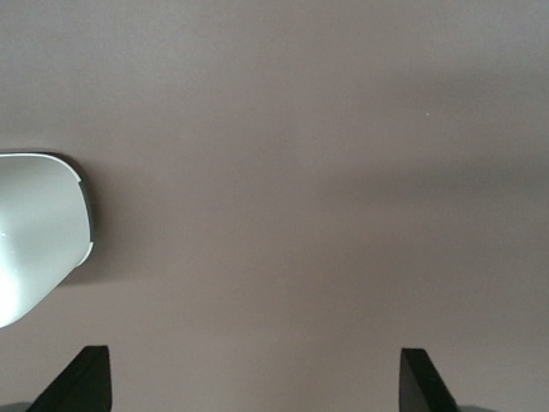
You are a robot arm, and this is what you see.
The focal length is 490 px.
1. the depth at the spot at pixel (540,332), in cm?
About 58.7 cm from the camera.
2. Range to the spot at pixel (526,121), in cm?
About 51.4 cm.
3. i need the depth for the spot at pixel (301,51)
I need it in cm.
Approximately 49.8 cm.
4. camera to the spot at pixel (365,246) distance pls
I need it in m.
It's 0.559 m away.
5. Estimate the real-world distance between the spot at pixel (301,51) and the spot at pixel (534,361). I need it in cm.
That's roughly 46.7 cm.
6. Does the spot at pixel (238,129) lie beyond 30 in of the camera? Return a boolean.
false
